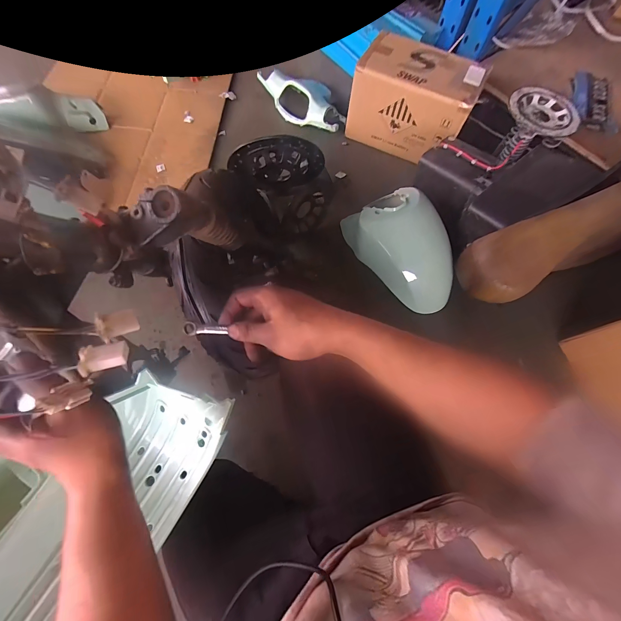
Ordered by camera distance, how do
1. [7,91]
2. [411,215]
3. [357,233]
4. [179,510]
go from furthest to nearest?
[7,91] → [357,233] → [411,215] → [179,510]

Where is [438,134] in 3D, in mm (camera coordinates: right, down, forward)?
(406, -559, 933)

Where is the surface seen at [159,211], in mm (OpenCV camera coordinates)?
(-161, -106, 315)

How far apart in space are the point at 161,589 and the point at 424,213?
835mm

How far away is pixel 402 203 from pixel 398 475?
65.6 centimetres

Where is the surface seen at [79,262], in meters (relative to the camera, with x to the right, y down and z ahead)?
(-0.222, -0.046, 0.283)

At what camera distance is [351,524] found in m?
0.40

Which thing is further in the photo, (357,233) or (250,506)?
(357,233)

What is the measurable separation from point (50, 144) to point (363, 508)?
1.42 m

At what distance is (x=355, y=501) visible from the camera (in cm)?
41.7

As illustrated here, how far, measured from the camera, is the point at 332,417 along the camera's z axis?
47.4 centimetres

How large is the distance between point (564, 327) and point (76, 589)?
98.0 centimetres

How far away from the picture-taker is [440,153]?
862 millimetres

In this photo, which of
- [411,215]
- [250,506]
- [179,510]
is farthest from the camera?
[411,215]

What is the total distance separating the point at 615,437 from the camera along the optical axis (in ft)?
2.59

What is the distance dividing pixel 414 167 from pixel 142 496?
1.03 meters

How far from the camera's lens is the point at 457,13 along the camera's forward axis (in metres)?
0.96

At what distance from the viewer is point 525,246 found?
0.69 m

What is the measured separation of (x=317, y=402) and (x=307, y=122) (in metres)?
1.04

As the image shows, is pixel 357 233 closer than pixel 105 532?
No

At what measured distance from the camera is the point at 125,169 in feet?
3.38

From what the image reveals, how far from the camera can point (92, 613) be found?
0.21 meters
